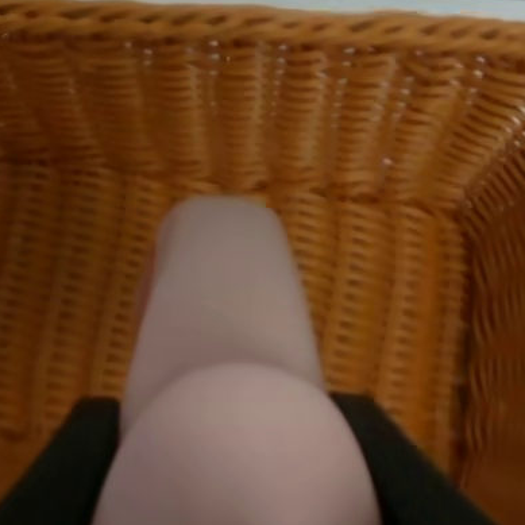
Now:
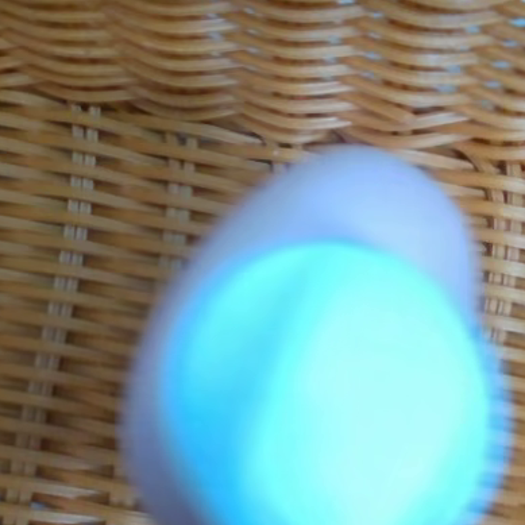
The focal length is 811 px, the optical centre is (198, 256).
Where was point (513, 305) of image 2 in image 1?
[352, 266]
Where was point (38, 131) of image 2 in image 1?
[108, 186]
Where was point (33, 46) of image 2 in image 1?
[110, 141]
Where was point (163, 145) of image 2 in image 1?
[174, 191]
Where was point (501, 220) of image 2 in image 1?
[345, 224]
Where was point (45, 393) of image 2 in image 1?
[113, 318]
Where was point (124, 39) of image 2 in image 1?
[155, 137]
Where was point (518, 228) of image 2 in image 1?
[353, 227]
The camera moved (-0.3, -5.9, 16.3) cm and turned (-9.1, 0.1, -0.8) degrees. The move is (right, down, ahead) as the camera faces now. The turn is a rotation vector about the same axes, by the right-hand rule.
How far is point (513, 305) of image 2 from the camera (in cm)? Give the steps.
Match in image 1: (352, 266)
Lens distortion: small
Without the rotation = (352, 266) rotated by (9.1, -0.1, 0.8) degrees = (353, 139)
Parallax in y = 139 - 305 = -166 px
Pixels from centre = 139 - 256 = -117 px
Depth = (focal length × move down - pixels from centre × move ahead) / parallax = (811 × (-5.9) - (-117) × 16.3) / (-166) = (-4784.9 - (-1907.1)) / (-166) = -2877.8 / (-166) = 17.3 cm
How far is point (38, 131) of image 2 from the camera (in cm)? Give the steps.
Match in image 1: (108, 186)
Lens distortion: small
Without the rotation = (108, 186) rotated by (9.1, -0.1, 0.8) degrees = (106, 52)
Parallax in y = 52 - 131 = -79 px
Pixels from centre = 52 - 256 = -204 px
Depth = (focal length × move down - pixels from centre × move ahead) / parallax = (811 × (-5.9) - (-204) × 16.3) / (-79) = (-4784.9 - (-3325.2)) / (-79) = -1459.7 / (-79) = 18.5 cm
